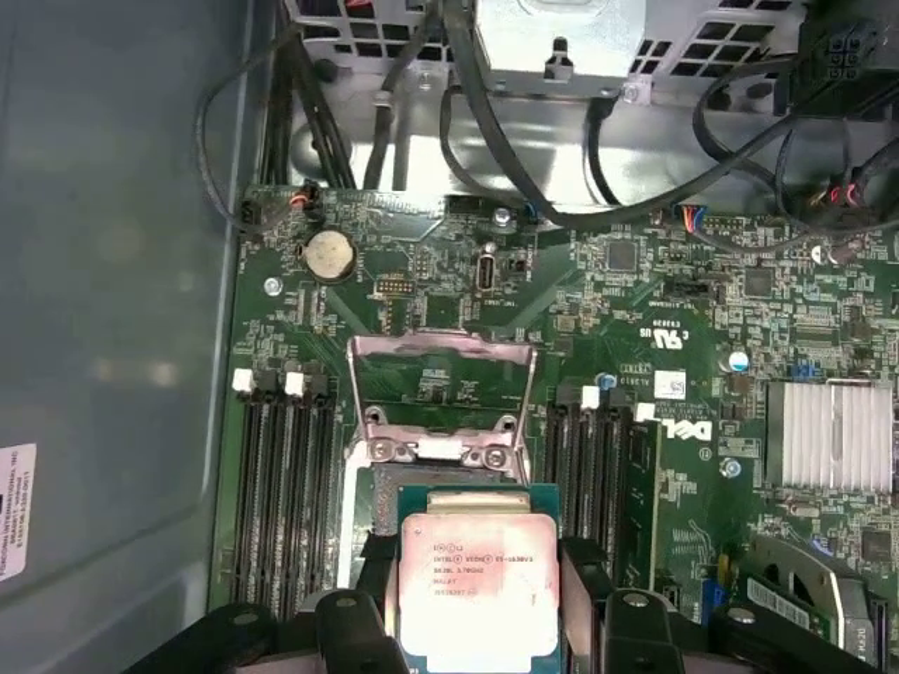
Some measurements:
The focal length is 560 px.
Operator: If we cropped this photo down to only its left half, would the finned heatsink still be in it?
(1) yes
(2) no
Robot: 2
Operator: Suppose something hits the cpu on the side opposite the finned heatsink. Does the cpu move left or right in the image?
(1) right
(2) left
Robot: 1
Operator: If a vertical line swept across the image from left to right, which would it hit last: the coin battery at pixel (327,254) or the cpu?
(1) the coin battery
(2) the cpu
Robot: 2
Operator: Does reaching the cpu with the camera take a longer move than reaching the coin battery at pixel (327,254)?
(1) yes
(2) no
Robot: 2
